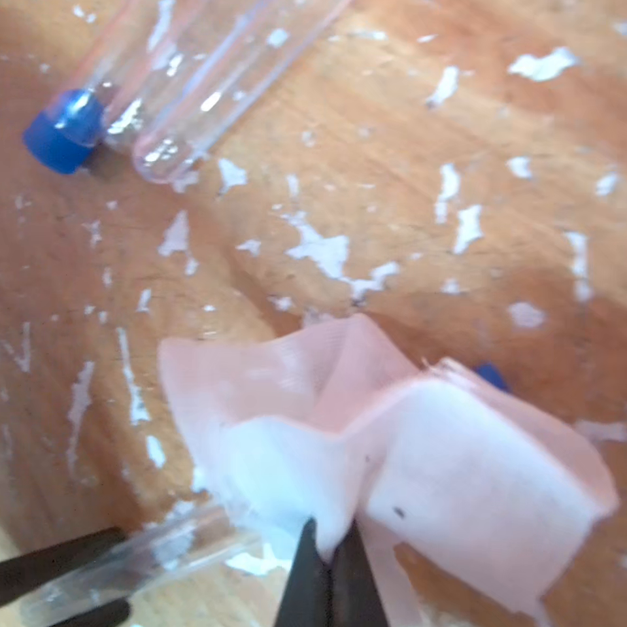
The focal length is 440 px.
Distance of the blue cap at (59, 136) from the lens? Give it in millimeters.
125
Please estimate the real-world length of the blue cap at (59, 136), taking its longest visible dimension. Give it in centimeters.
2.3
